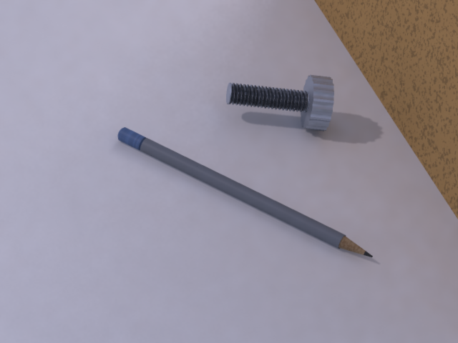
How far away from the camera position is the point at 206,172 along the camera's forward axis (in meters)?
0.743

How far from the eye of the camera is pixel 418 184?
78.2 centimetres

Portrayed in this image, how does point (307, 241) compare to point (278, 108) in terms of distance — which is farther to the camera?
point (278, 108)

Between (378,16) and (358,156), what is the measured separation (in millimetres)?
96

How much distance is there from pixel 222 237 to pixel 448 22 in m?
0.165

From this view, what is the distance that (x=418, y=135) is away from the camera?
801 millimetres

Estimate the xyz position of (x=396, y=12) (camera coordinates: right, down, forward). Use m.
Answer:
(0.091, -0.086, 0.823)

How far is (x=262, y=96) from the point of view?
792mm

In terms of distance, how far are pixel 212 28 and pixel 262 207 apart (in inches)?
6.99

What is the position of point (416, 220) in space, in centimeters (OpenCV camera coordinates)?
(9.3, 2.4, 75.4)

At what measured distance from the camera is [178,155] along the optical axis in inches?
29.52

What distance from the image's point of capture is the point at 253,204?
0.734 m

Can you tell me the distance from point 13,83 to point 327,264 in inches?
7.80

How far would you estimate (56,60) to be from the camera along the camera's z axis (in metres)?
0.817

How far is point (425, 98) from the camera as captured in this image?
2.599 feet

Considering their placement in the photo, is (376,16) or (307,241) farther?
(376,16)

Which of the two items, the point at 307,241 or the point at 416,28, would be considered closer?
the point at 307,241
